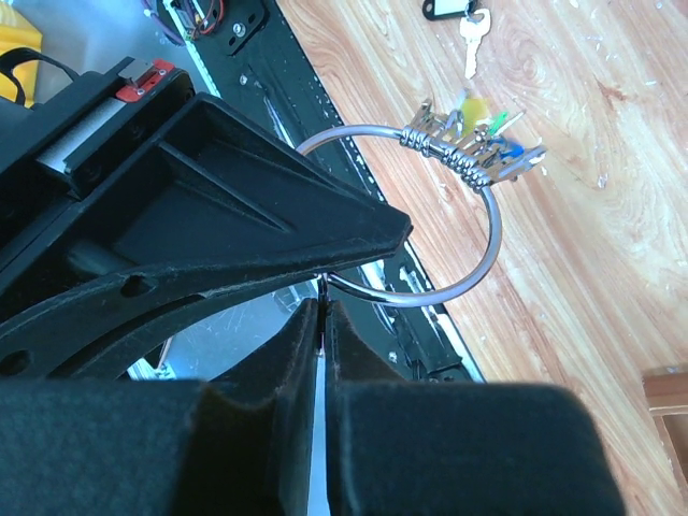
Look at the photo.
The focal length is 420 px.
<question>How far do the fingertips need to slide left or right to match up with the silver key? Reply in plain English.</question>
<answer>The left/right displacement of the silver key relative to the tool tip is 11.9 cm right.</answer>
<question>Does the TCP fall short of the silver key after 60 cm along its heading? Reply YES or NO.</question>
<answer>NO.</answer>
